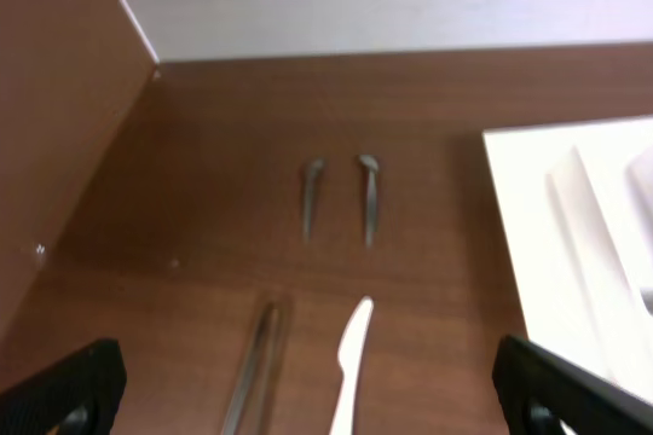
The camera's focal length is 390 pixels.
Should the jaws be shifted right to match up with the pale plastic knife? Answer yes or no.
yes
